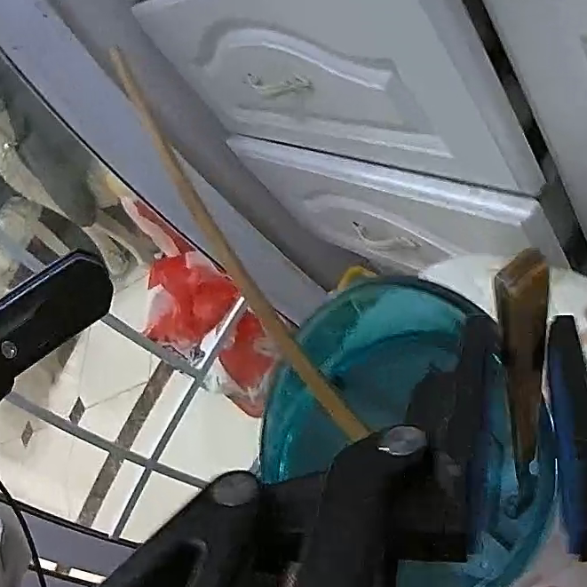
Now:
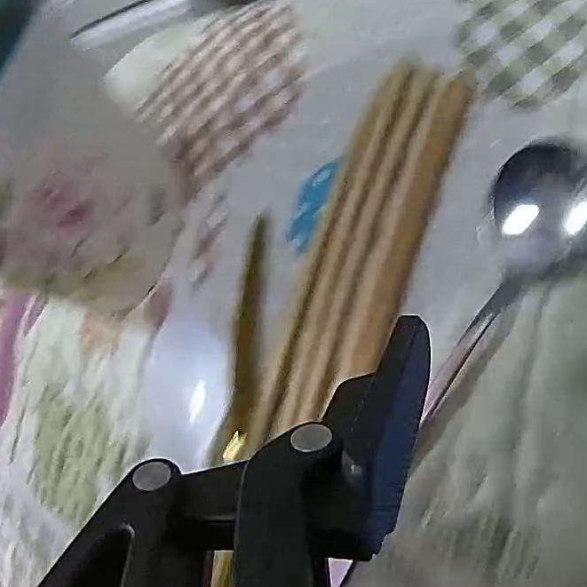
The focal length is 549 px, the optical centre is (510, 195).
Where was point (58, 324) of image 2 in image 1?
hidden
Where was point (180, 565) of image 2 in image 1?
on the gripper
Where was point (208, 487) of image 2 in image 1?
on the gripper
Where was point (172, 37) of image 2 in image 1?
hidden
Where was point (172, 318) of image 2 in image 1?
out of view
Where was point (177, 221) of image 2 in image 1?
hidden
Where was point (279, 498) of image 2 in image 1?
on the gripper
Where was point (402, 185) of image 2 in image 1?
out of view
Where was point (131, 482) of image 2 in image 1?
on the gripper
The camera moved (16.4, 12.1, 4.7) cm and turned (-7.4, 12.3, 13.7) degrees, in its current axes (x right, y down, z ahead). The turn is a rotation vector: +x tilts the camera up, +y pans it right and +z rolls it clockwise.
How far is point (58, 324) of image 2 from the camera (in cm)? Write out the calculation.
Match in image 1: hidden, so can't triangulate
Depth by eye ≈ 21.4 cm
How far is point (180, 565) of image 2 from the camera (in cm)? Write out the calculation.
Match in image 1: it moves with the camera, so can't triangulate
Depth by eye ≈ 5.3 cm
